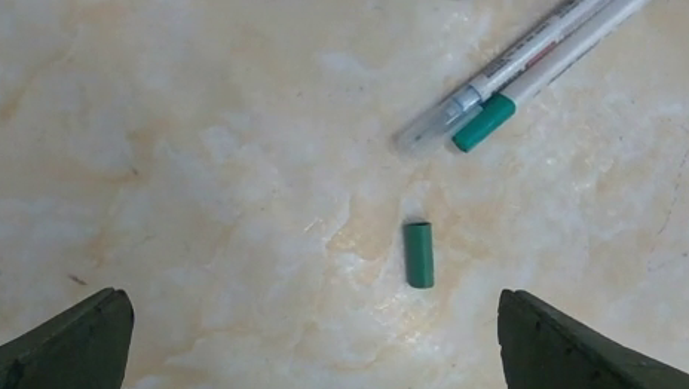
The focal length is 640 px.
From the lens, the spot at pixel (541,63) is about 0.310 m away.
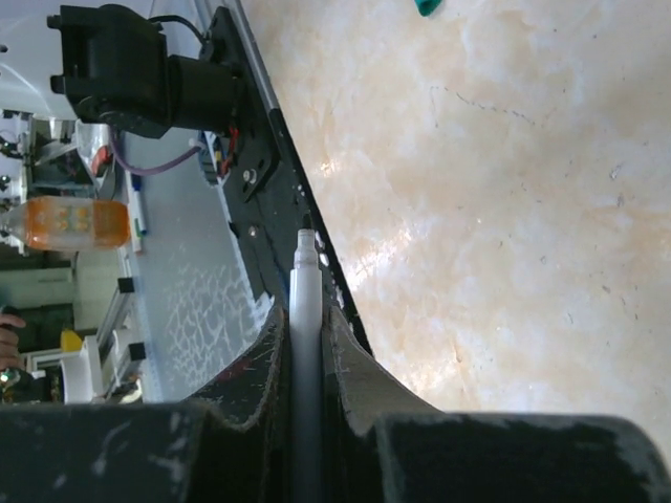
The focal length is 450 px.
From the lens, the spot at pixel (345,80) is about 0.314 m away.
